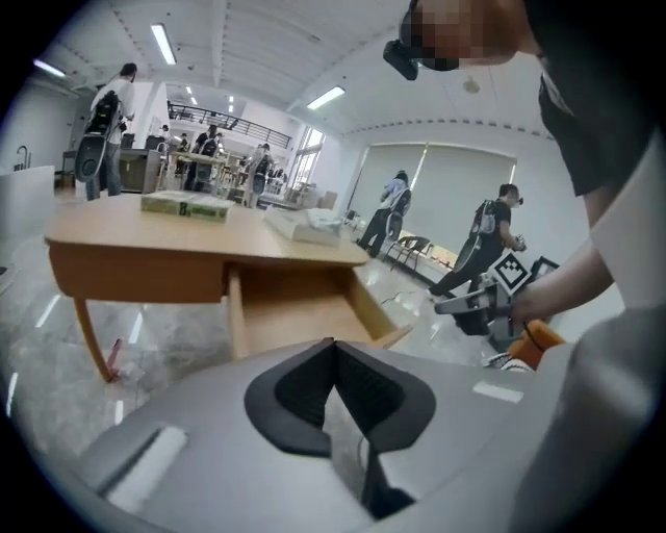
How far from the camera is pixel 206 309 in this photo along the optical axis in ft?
2.018

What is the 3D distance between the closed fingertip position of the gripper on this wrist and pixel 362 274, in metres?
1.747

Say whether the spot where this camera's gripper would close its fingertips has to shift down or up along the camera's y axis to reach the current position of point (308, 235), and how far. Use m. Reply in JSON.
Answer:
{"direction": "up", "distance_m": 0.132}

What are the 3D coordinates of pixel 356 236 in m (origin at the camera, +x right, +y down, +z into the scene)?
(0.535, -0.603, 3.554)

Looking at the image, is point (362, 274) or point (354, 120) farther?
point (354, 120)

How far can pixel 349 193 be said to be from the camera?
418.0 centimetres

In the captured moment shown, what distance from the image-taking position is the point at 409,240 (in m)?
2.682

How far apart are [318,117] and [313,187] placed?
224.0 centimetres

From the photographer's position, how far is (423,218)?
273.9 cm

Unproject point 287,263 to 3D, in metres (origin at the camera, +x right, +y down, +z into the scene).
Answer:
(-0.094, 0.001, 0.320)

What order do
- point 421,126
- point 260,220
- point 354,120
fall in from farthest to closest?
point 354,120 → point 421,126 → point 260,220

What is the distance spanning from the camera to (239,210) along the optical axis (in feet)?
1.783

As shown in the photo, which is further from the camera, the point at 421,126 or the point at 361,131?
the point at 361,131

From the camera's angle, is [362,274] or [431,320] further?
[362,274]

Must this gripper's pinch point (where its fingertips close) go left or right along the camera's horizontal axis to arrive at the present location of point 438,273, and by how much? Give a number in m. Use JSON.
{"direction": "right", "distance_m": 1.763}

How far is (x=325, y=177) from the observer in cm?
484.0

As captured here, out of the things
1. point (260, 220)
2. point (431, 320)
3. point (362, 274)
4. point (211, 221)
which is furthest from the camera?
point (362, 274)

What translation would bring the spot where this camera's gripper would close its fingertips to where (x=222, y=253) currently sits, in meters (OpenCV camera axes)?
(-0.197, -0.070, 0.128)

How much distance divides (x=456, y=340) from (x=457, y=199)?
2.390 metres

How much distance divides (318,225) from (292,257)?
0.199 m

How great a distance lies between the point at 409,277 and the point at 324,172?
4.374 m

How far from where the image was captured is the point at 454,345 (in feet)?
3.421

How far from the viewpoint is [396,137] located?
2949mm

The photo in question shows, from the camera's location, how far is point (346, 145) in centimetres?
412.7

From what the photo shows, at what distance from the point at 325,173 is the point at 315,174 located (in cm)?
57.4

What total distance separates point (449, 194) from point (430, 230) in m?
0.761

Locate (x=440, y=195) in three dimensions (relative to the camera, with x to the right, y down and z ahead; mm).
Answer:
(1989, -1258, 2460)
